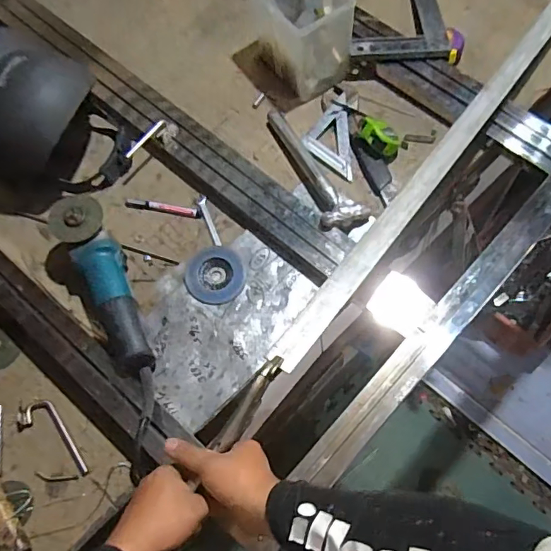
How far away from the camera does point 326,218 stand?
800mm

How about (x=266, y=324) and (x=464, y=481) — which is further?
(x=464, y=481)

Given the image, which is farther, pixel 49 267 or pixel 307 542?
pixel 49 267

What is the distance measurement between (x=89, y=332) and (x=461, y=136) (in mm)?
666

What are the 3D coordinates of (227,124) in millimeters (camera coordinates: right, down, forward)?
(-82, -271, 966)

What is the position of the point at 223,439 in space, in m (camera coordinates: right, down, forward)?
(-0.058, 0.189, 0.540)

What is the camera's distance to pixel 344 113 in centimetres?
90.6

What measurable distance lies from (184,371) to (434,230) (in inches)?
25.58

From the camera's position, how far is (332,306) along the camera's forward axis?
24.92 inches

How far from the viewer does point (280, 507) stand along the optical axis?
442mm

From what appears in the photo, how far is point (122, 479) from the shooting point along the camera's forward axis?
27.02 inches

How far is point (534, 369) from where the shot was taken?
4.655ft

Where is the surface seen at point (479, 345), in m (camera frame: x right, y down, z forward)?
(0.648, 0.228, 1.465)

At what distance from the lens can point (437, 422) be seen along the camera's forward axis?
140.7cm

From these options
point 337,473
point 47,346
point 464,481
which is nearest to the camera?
point 337,473

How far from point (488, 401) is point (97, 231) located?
1233 mm

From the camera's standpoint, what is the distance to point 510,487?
1315 mm

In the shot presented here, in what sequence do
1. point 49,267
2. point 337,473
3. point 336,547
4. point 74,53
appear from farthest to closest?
1. point 74,53
2. point 49,267
3. point 337,473
4. point 336,547

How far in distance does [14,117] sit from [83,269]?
0.821 feet

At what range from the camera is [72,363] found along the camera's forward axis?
0.728 meters

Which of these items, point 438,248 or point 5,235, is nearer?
point 5,235

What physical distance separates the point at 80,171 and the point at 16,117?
0.153 meters

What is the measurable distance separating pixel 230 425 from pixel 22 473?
37.1 cm
